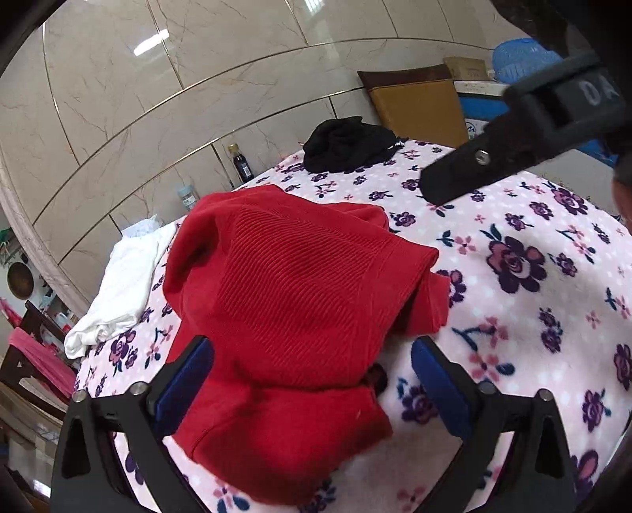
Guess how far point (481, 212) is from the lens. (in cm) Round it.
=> 24 centimetres
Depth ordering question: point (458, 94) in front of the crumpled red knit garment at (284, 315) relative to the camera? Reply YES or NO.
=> NO
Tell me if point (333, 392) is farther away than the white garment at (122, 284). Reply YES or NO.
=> NO
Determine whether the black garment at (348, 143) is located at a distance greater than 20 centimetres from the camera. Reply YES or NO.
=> YES
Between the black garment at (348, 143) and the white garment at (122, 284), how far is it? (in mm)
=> 556 millimetres
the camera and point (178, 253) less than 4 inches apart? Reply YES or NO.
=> NO
